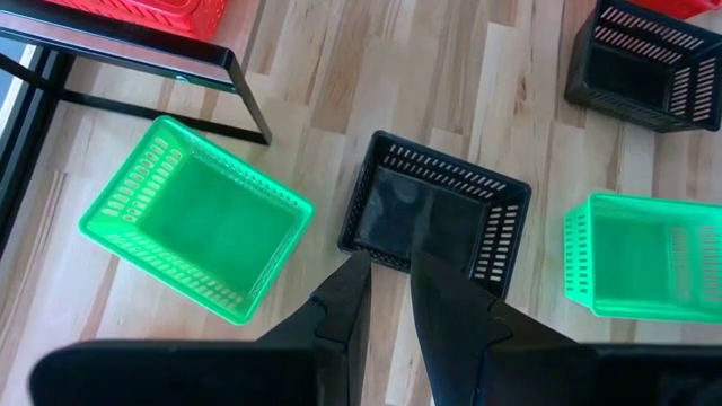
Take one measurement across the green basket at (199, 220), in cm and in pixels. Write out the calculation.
Real size ≈ 11.5 cm
Edges: (159, 280), (234, 155)
Size in the image = √((234 - 159)² + (280 - 155)²) = 146 px
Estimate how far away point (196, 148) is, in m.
0.328
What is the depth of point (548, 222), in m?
0.394
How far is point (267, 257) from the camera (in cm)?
34.9
